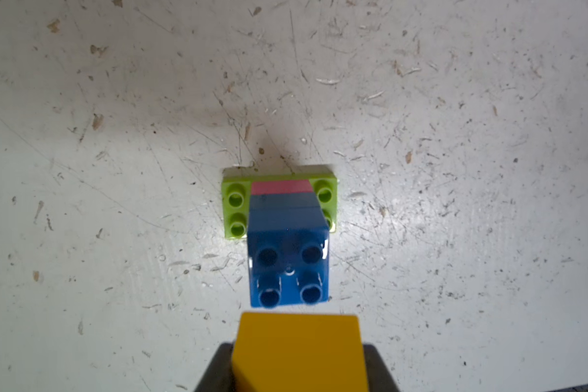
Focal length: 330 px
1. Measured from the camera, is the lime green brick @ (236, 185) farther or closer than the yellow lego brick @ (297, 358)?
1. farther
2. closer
1.
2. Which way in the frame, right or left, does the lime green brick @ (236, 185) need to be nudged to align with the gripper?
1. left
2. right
2.
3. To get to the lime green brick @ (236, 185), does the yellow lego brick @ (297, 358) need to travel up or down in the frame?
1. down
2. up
2.
